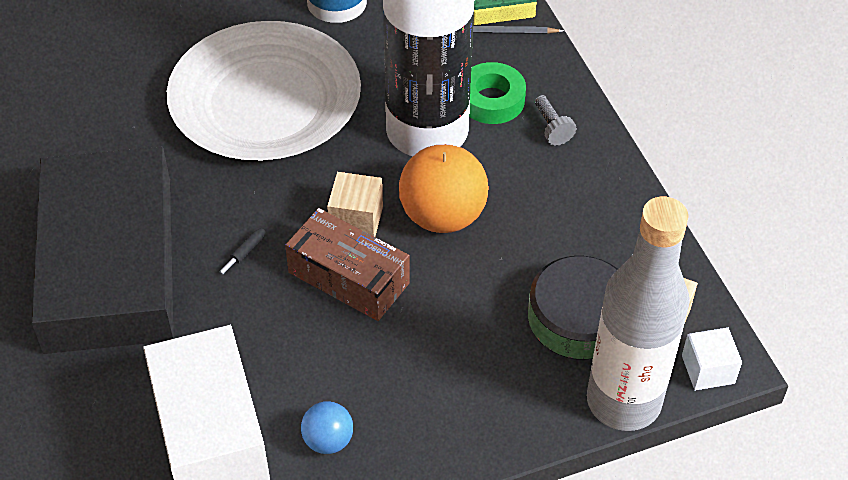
Operator: I want to know how far pixel (180, 70) is from the camera. Round it.
Robot: roughly 1.3 m
Operator: between pixel (828, 57) and the box at (206, 408) which is further from camera
Robot: pixel (828, 57)
Operator: The box at (206, 408) is how far from pixel (828, 57)? Round it.
Robot: roughly 2.0 m
Operator: Pixel (180, 70) is how far from the bottle at (641, 323)? Round it.
Robot: roughly 0.5 m
Operator: How distant is pixel (11, 85) from pixel (355, 80)? Round it.
Robot: roughly 0.3 m
